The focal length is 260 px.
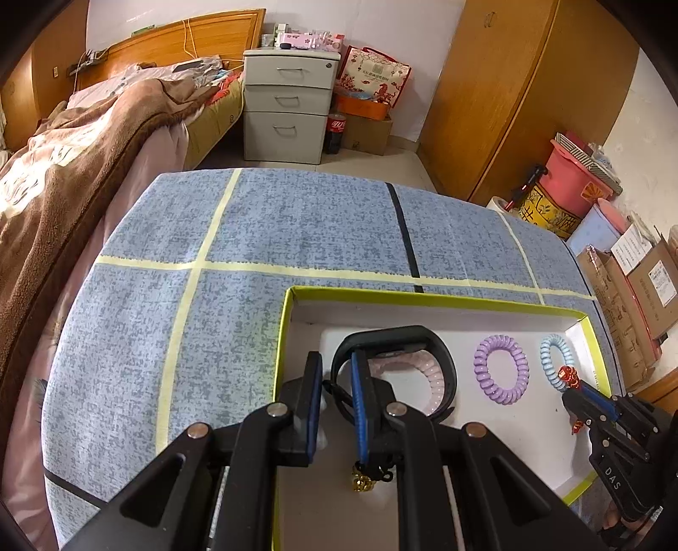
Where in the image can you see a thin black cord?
[339, 391]

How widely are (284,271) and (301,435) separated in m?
0.119

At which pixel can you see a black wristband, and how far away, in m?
(393,334), 0.125 m

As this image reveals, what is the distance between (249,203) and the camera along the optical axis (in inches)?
7.93

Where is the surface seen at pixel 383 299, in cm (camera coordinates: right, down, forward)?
(2.6, 0.4, 13.7)

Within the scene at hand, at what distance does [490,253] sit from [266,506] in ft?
0.849

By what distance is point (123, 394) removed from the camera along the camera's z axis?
10.2cm

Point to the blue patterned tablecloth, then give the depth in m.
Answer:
(296, 221), 0.197 m

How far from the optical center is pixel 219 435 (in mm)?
65

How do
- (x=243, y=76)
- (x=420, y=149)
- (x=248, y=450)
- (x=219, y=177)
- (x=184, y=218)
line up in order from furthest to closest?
(x=420, y=149) > (x=243, y=76) > (x=219, y=177) > (x=184, y=218) > (x=248, y=450)

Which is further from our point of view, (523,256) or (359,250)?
(523,256)

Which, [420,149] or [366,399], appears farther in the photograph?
[420,149]

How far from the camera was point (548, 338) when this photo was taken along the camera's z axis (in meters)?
0.168

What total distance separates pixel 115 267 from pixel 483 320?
26.8 centimetres

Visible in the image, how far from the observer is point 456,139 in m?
0.975

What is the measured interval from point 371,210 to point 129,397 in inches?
8.98

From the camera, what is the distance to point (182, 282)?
0.150 metres

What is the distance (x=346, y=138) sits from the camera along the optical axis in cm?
126.6

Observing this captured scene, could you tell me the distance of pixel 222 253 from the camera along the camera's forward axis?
169 mm

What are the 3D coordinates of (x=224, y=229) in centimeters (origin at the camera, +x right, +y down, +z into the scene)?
(-8.4, -4.8, 18.2)
